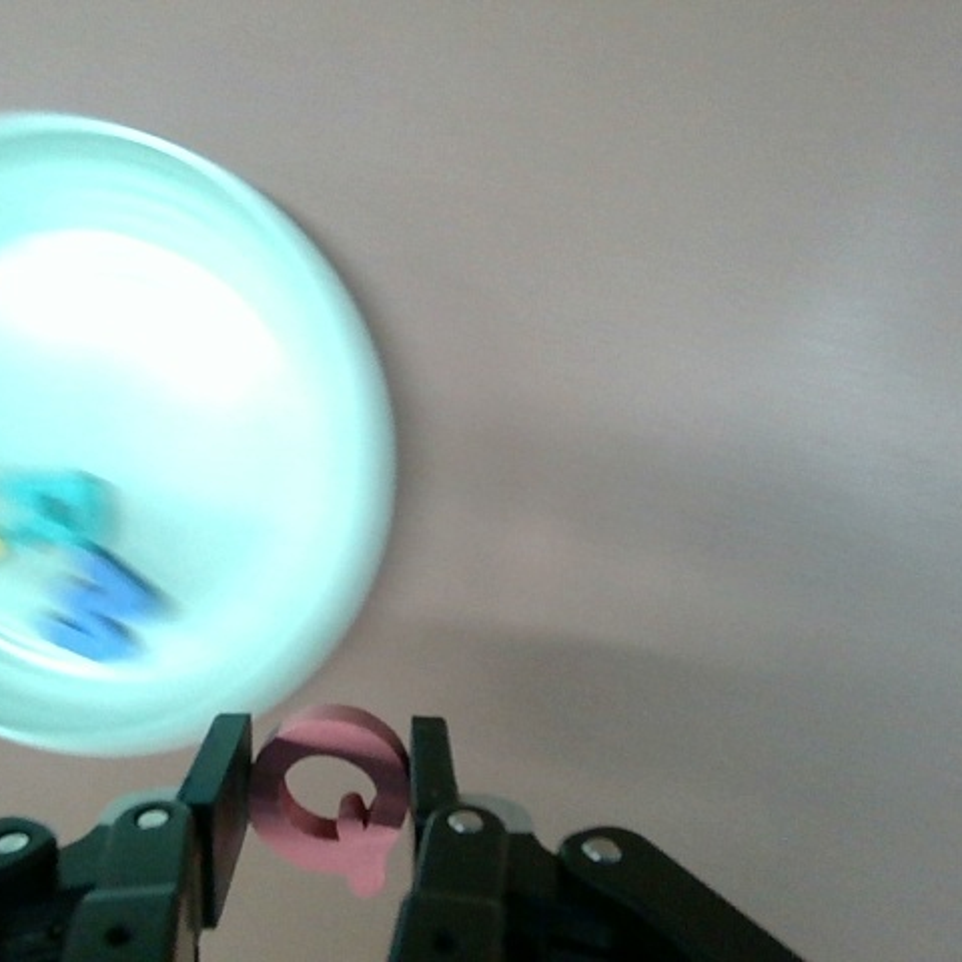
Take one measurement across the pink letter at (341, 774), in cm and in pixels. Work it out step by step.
Physical size ~ 3.0 cm
Edges: (299, 864), (370, 716)
Apparent size = sqrt((370 - 299)**2 + (864 - 716)**2) = 164 px
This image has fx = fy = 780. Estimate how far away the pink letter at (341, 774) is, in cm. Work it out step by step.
Distance from the camera = focal length * physical size / apparent size = 780 * 3.0 / 164 = 14.3 cm
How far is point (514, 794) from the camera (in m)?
0.28
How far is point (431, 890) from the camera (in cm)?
9.5
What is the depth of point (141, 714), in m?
0.26
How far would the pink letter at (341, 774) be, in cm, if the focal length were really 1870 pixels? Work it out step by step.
Distance from the camera = focal length * physical size / apparent size = 1870 * 3.0 / 164 = 34.2 cm
